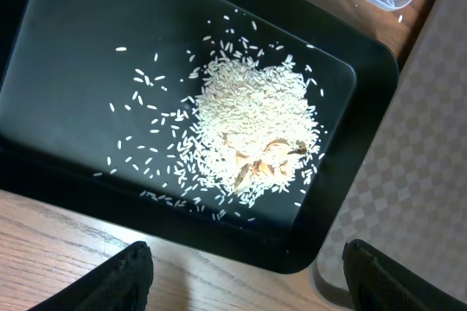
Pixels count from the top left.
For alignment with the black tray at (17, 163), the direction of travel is left.
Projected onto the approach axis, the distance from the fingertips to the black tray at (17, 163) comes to 109 mm.
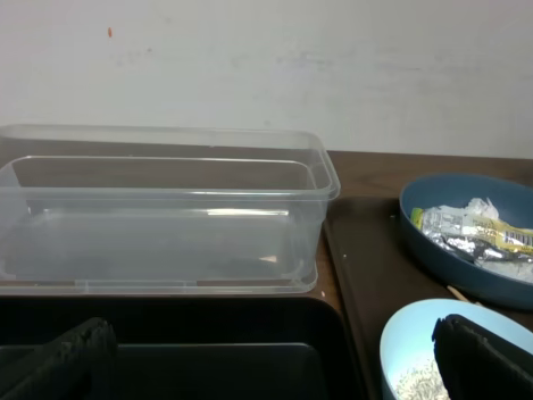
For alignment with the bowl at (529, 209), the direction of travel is right.
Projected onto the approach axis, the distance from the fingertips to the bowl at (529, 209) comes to 305 mm.
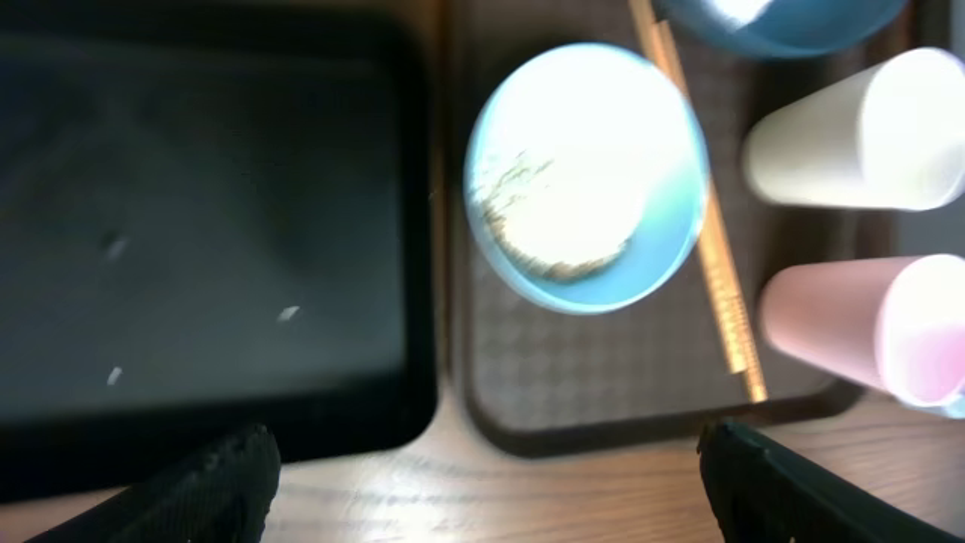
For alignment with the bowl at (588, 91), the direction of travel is right.
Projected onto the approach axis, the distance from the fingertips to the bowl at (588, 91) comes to 183 mm.
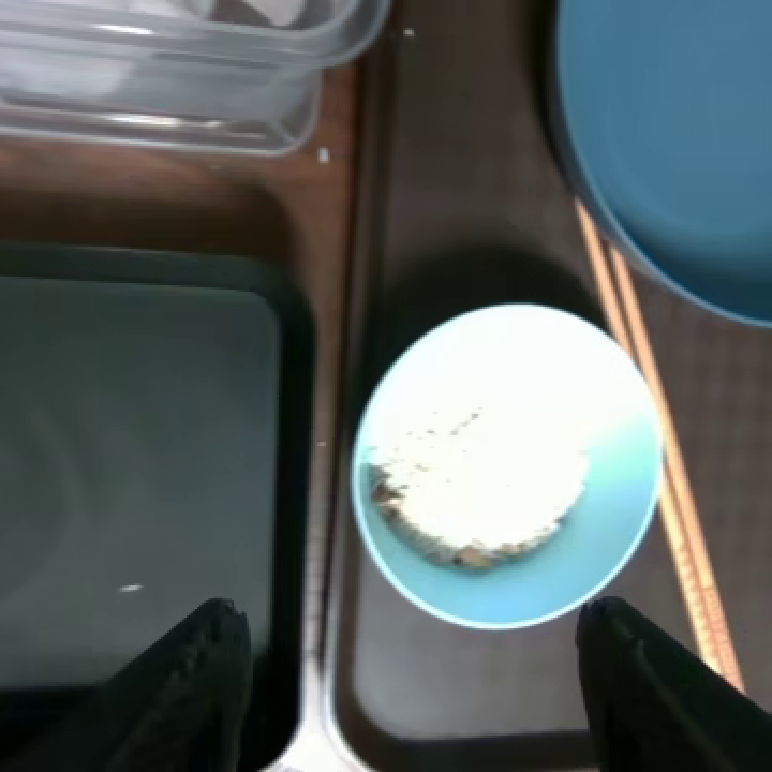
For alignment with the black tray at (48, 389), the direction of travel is left.
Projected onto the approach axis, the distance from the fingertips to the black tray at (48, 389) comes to 160 mm.
